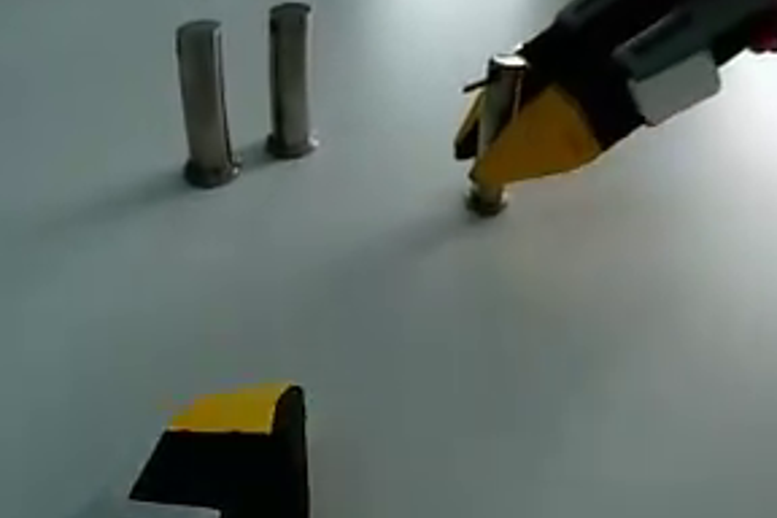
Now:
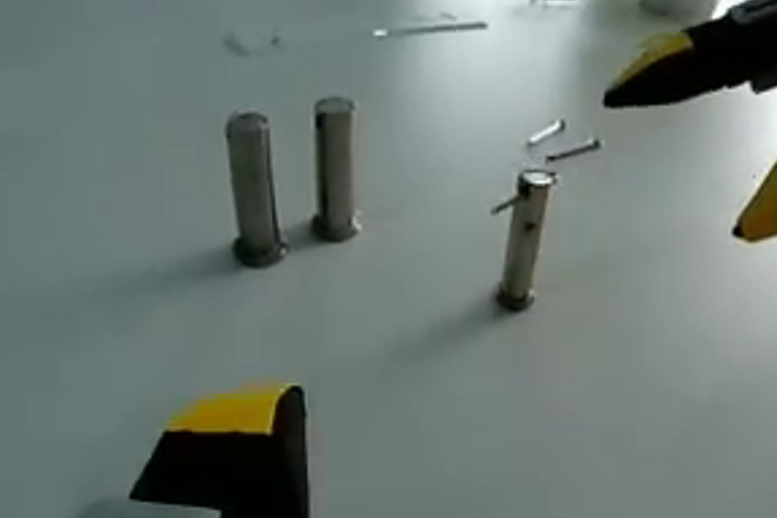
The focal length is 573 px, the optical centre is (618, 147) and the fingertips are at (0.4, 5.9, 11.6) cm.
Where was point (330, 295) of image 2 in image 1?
[288, 211]
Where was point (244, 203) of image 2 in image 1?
[195, 121]
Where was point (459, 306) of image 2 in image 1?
[427, 215]
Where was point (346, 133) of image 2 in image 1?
[301, 43]
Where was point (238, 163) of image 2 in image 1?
[188, 79]
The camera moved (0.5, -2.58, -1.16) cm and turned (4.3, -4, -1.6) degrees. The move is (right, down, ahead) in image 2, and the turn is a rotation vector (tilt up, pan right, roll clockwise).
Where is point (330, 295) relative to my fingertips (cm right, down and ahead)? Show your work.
Match in image 1: (288, 211)
Lens distortion: too large to triangulate
Depth by eye ≈ 21.5 cm
Right of the camera ≈ -12.2 cm
Down from the camera ≈ 6.3 cm
Offset = (right, down, depth) − fingertips = (-12.2, 6.3, 21.5) − (0.4, 5.9, 11.6) = (-12.6, 0.4, 9.9) cm
Between the fingers? no
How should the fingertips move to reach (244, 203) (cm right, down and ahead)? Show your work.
Match in image 1: (195, 121)
Lens distortion: too large to triangulate
Depth by eye ≈ 20.4 cm
Right of the camera ≈ -15.8 cm
Down from the camera ≈ 2.4 cm
Offset = (right, down, depth) − fingertips = (-15.8, 2.4, 20.4) − (0.4, 5.9, 11.6) = (-16.2, -3.5, 8.8) cm
Between the fingers? no
